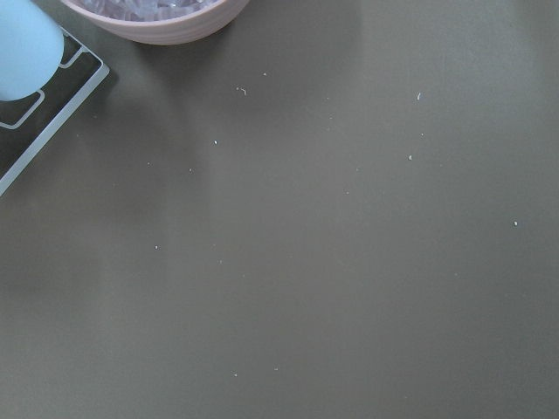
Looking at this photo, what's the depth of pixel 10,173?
approximately 36 cm

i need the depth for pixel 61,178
approximately 37 cm

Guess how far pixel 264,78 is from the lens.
approximately 38 cm

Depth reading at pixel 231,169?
approximately 37 cm

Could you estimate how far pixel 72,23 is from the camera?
approximately 38 cm

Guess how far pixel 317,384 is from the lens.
approximately 36 cm

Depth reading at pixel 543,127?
approximately 38 cm

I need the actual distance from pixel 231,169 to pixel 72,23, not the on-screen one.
approximately 21 cm

